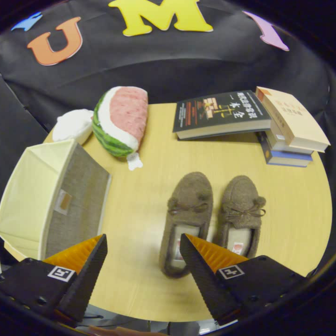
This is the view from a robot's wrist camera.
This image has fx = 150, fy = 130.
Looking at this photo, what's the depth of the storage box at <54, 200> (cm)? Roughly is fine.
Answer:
18 centimetres.
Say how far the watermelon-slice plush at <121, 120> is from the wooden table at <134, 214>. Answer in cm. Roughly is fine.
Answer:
26 centimetres.
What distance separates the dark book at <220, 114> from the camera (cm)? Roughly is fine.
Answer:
36 centimetres.
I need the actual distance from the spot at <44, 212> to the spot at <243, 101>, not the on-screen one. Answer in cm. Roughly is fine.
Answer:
68 centimetres.
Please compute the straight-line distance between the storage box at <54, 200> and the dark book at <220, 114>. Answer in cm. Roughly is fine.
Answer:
43 centimetres.
